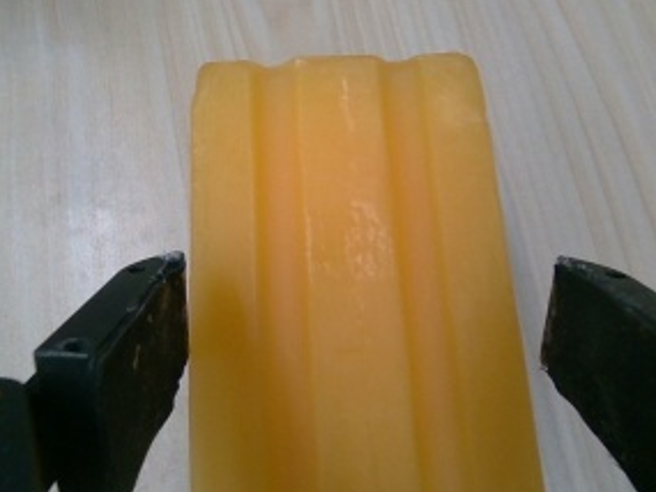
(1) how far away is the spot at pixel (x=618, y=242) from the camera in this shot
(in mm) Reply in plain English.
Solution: The spot at pixel (x=618, y=242) sits 205 mm from the camera.
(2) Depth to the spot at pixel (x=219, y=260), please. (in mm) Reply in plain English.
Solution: Relative to the camera, the spot at pixel (x=219, y=260) sits at a depth of 111 mm.
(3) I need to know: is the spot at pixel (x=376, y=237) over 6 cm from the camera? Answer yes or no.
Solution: Yes.
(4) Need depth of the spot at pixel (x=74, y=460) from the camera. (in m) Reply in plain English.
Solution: The spot at pixel (x=74, y=460) sits 0.066 m from the camera.
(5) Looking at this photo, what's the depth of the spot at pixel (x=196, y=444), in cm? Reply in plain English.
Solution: From the viewpoint of this photo, the spot at pixel (x=196, y=444) is 10.3 cm away.
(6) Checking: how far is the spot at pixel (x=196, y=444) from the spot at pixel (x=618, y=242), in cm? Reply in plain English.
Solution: The distance separating the spot at pixel (x=196, y=444) and the spot at pixel (x=618, y=242) is roughly 18.2 cm.
